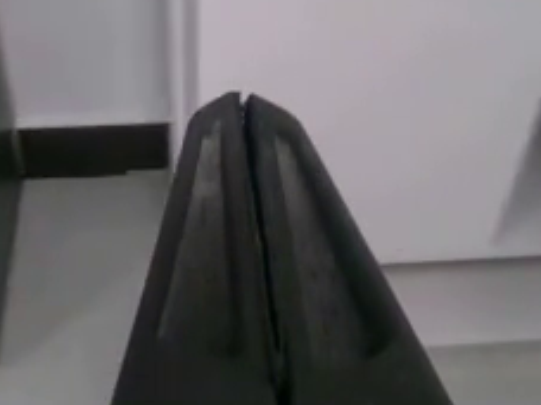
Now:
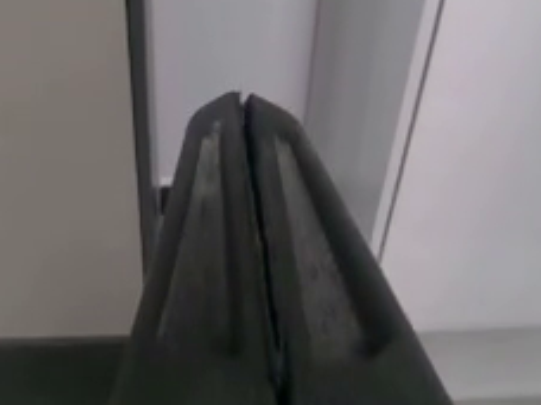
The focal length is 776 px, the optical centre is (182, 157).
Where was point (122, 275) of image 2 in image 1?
out of view
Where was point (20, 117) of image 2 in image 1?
out of view
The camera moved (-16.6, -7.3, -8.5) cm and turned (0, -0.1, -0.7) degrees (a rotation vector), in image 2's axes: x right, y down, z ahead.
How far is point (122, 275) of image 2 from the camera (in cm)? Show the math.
In image 1: out of view, so can't triangulate
Depth by eye ≈ 68.1 cm
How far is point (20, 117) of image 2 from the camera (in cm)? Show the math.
In image 1: out of view, so can't triangulate
Depth by eye ≈ 55.7 cm
